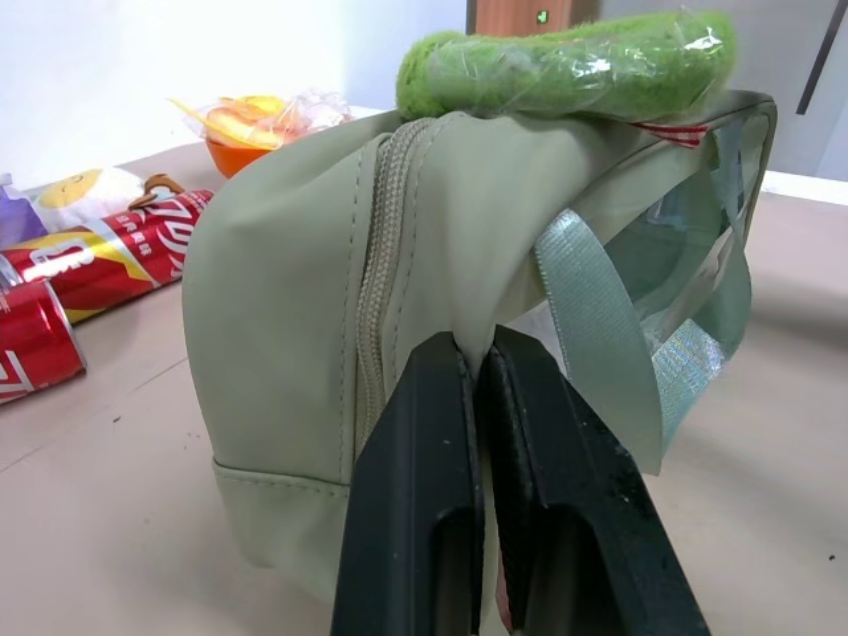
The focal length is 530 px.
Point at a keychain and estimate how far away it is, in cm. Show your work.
Position in the image: (570, 60)
Endpoints: (398, 76), (733, 65)
Size in the image = sqrt((733 - 398)^2 + (76 - 65)^2) = 335 px
True size: about 7.6 cm
Depth = focal length * true size / size in the image = 530 * 7.6 / 335 = 12.0 cm
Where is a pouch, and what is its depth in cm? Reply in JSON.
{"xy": [292, 265], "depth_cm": 11.3}
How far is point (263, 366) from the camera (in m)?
0.12
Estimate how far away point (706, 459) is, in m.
0.24
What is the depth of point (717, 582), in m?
0.19
